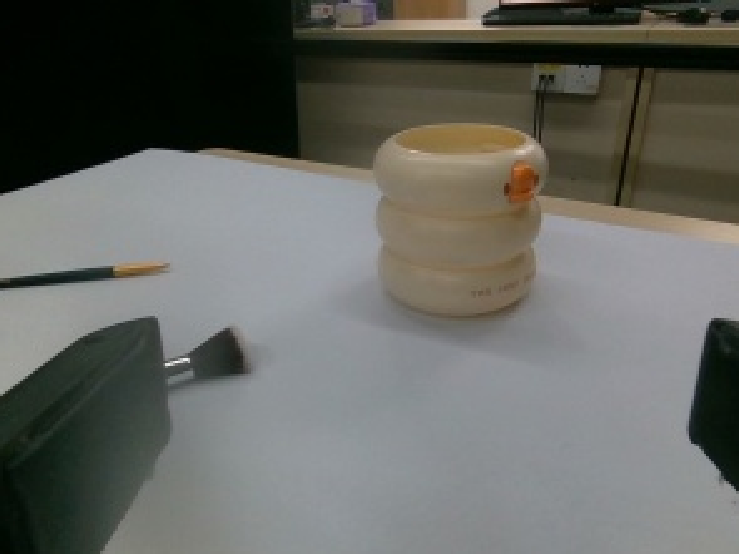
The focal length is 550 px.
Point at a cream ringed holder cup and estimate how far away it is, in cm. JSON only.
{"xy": [459, 171], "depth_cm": 28.7}
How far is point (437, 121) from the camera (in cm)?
165.2
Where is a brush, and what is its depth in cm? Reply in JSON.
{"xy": [216, 359], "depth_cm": 28.8}
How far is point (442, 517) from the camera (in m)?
0.209
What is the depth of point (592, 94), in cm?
141.5
